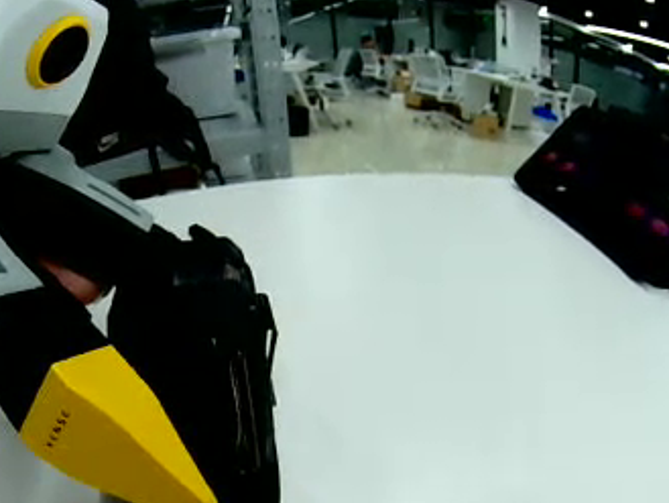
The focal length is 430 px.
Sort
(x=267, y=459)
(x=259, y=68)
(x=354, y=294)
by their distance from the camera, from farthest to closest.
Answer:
(x=259, y=68) → (x=354, y=294) → (x=267, y=459)

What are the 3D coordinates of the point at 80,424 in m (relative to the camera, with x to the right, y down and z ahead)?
(-0.052, 0.034, 0.071)

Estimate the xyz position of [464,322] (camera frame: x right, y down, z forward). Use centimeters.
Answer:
(7.7, 3.8, 24.4)

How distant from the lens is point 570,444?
0.167 meters

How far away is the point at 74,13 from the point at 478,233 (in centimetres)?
32.8

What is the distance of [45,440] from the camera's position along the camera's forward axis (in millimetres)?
71

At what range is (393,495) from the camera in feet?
0.472

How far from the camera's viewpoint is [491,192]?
454 millimetres

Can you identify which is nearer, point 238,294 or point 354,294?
point 238,294

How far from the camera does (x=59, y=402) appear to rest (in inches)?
2.75

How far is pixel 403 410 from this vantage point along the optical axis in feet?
0.600

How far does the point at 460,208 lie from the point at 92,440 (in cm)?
38.1

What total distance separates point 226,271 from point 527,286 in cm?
23.4

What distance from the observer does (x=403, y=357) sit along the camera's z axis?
0.215 metres

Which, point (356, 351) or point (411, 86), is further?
point (411, 86)

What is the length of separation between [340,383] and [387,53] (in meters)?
5.670

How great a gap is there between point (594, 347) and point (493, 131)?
4010mm

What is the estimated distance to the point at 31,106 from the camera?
106mm

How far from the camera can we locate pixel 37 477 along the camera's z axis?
5.22 inches

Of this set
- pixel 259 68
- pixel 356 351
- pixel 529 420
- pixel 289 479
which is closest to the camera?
pixel 289 479

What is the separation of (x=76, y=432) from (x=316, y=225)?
0.289 metres

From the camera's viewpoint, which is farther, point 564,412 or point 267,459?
point 564,412

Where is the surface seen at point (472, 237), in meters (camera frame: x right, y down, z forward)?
(0.115, -0.016, 0.347)
